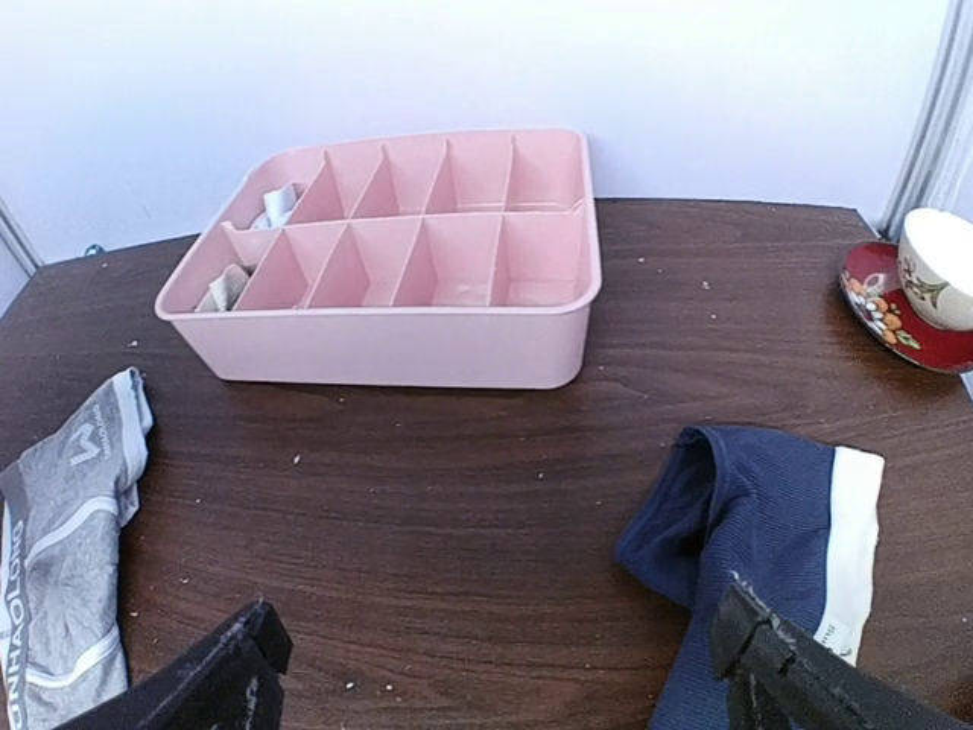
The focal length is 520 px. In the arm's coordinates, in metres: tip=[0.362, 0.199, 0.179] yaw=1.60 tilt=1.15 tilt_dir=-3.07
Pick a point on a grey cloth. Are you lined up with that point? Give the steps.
Grey cloth: pixel (69, 490)
Going straight down, the gripper lands at: (537, 699)
Gap right in the image: about -0.348 m
Gap up in the image: about 0.104 m
Image right, in the arm's axes = (cos(yaw), sin(yaw)) = (cos(1.60), sin(1.60)) = (-0.029, 1.000)
Image up, in the arm's axes = (-sin(yaw), cos(yaw)) = (-1.000, -0.029)
Move = gap right * image right + gap up * image up = -0.348 * (-0.029, 1.000) + 0.104 * (-1.000, -0.029) = (-0.094, -0.351) m
Target = tip + move = (0.362, 0.199) + (-0.094, -0.351) = (0.268, -0.152) m
Length of the move = sqrt((-0.094)^2 + (-0.351)^2) = 0.363 m
Lined up (within 0.02 m)? 0.363 >= 0.02, so no
